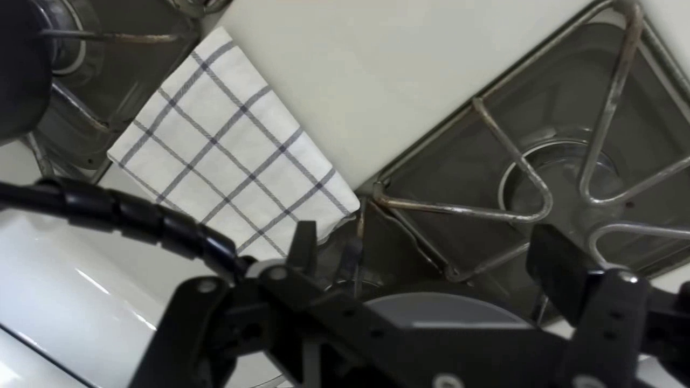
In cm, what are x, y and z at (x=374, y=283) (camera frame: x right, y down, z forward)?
(2.6, 8.6, 38.6)

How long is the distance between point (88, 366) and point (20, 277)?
15.2 centimetres

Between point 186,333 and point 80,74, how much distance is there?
0.34 meters

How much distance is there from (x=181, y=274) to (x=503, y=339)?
39.4cm

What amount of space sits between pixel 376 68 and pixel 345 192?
0.10 meters

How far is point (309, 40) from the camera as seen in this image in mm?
293

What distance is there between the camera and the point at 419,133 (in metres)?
0.31

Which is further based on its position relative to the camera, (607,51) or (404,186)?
(404,186)

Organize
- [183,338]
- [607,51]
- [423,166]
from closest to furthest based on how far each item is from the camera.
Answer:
1. [183,338]
2. [607,51]
3. [423,166]

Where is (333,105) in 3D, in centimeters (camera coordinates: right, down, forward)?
(-1.1, -7.1, 31.2)

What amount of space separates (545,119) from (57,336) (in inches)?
23.51

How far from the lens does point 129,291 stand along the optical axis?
1.470 ft

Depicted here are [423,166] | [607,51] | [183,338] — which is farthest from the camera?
[423,166]

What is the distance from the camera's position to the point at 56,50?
0.32 meters

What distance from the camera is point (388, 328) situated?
3.37 inches

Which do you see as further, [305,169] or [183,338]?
[305,169]

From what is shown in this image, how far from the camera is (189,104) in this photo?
0.33 meters

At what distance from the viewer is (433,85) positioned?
291 millimetres

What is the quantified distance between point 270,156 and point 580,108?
23.7 cm

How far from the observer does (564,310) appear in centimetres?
13.4

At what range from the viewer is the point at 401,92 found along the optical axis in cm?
29.8

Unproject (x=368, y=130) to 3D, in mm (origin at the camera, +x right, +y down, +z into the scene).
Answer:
(17, -52, 315)
